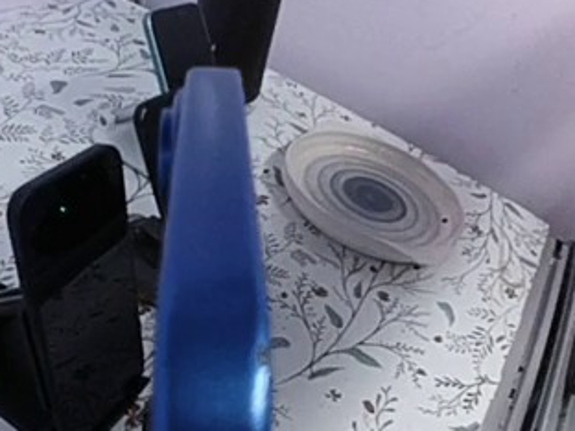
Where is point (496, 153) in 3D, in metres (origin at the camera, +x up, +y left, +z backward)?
(0.074, -0.261, -0.751)

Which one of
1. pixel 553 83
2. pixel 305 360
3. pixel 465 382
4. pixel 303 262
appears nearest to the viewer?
pixel 305 360

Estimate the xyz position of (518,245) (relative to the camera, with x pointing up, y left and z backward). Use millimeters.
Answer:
(-33, -244, -633)

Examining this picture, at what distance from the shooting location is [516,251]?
62.5 centimetres

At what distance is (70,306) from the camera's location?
274 mm

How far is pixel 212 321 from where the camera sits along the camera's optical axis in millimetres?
55

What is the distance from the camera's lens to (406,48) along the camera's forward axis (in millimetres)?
757

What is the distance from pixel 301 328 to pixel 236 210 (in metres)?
0.391

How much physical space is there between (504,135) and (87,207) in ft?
1.957

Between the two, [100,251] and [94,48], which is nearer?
[100,251]

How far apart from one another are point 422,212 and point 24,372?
403 millimetres

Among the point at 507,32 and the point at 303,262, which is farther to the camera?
the point at 507,32

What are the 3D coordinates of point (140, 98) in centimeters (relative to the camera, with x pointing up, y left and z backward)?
(12.1, 15.1, -63.0)

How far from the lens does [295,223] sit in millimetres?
542

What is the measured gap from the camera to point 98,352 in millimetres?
303

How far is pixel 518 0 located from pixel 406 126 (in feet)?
0.719

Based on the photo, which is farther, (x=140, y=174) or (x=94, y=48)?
(x=94, y=48)

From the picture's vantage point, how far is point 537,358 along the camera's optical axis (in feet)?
1.659

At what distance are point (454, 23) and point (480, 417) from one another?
0.471 metres

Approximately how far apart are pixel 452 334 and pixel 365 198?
162 millimetres

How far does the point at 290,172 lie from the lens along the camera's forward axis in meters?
0.564

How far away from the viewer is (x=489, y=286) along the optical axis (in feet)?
1.837

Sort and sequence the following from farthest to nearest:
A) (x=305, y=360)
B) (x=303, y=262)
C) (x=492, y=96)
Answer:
(x=492, y=96) → (x=303, y=262) → (x=305, y=360)
